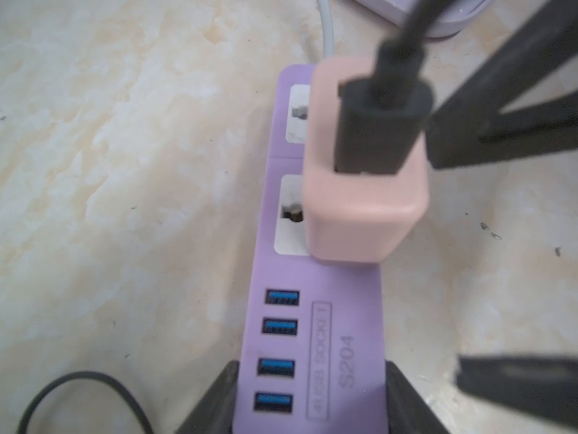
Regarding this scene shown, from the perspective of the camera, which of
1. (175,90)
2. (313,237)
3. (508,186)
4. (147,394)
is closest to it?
(313,237)

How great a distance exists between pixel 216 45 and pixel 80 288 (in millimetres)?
155

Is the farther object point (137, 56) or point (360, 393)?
point (137, 56)

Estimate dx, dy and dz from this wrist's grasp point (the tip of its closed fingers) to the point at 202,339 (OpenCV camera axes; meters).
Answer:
(-0.040, -0.004, 0.009)

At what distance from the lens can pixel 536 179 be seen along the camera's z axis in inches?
4.90

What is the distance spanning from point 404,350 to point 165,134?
158 mm

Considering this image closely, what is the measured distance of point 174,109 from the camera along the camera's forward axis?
0.487 feet

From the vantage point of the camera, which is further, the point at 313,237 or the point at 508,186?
the point at 508,186

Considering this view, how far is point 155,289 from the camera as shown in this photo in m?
0.111

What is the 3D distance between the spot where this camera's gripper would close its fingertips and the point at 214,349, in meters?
0.035

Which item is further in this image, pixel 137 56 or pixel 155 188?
pixel 137 56

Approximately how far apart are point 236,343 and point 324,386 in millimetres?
46

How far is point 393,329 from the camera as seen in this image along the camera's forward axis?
0.331ft

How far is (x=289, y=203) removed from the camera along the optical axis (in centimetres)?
9.0

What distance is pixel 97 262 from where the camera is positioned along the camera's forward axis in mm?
117

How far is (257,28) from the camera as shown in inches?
6.72

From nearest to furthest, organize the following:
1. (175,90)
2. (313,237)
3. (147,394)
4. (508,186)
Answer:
(313,237) < (147,394) < (508,186) < (175,90)

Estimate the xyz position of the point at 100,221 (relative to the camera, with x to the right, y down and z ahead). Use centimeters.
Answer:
(-9.4, 0.2, 12.4)

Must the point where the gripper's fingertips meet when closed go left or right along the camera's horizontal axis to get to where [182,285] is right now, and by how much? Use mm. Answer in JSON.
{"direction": "left", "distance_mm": 52}

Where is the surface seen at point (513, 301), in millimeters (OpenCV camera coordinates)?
(100, 35, 104)

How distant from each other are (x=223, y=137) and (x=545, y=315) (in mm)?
175

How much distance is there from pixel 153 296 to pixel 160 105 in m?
0.105

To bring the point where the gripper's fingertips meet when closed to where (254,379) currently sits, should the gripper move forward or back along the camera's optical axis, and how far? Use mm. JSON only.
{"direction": "back", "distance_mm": 23}

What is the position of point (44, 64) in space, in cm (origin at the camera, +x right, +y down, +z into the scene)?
(-15.8, -9.3, 16.5)

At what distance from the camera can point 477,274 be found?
0.108m

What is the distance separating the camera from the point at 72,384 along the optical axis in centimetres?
9.9

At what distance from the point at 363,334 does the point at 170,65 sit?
182mm
